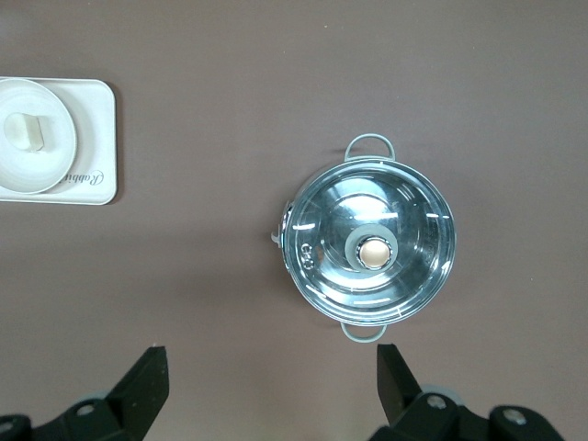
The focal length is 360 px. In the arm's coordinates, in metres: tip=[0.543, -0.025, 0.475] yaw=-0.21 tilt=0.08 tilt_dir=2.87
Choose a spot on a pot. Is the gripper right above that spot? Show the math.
Pot: pixel (364, 238)
Going straight down, the gripper lands at: (306, 232)
Gap right in the picture ≈ 0.079 m
Gap up in the picture ≈ 0.004 m
Picture right, in the arm's axes = (cos(yaw), sin(yaw)) = (cos(-0.21), sin(-0.21)) = (0.978, -0.208)
Picture up, in the arm's axes = (-sin(yaw), cos(yaw)) = (0.208, 0.978)
Move = gap right · picture right + gap up · picture up = 0.079 · (0.978, -0.208) + 0.004 · (0.208, 0.978) = (0.078, -0.013) m
Goal = tip + move = (0.543, -0.025) + (0.078, -0.013) = (0.621, -0.038) m
Distance to move = √(0.078² + (-0.013)²) = 0.079 m
Lined up (within 0.02 m)? 0.079 ≥ 0.02, so no
